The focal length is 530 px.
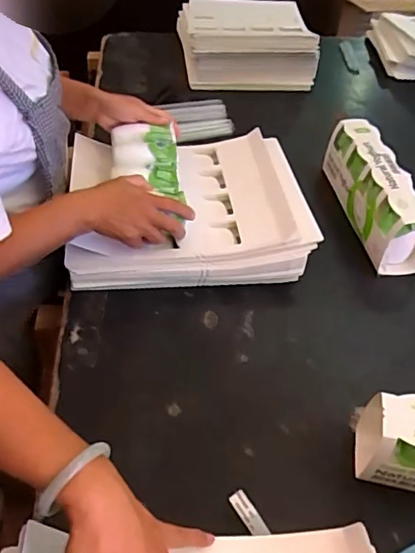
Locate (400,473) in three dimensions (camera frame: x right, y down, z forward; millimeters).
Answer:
(185, 190, 521)

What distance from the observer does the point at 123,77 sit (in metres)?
1.168

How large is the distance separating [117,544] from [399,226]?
537 mm

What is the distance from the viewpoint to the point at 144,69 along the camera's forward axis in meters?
1.192

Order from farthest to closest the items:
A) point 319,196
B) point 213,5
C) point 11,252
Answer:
1. point 213,5
2. point 319,196
3. point 11,252

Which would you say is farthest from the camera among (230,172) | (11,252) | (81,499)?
(230,172)

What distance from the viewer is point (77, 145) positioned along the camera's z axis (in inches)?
33.08

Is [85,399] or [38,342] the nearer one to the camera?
[85,399]

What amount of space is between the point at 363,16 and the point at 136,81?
0.898m

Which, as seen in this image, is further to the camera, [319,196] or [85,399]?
[319,196]

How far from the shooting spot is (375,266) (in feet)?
2.524

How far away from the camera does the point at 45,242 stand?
589mm

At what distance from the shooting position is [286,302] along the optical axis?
2.360 feet

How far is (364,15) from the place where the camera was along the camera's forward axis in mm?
1648

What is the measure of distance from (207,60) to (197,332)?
66.1 centimetres

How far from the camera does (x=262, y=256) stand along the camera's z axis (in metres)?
0.701

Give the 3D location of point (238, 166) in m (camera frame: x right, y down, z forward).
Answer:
(0.048, -0.173, 0.831)

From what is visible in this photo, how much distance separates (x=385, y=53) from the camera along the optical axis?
1.203 m

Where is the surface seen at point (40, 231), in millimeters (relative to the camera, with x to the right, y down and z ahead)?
(-186, -50, 577)

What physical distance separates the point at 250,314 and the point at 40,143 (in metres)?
0.338

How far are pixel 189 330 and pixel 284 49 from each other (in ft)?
2.357

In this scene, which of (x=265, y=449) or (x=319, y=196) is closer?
(x=265, y=449)

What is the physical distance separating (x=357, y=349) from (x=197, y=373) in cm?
20.6
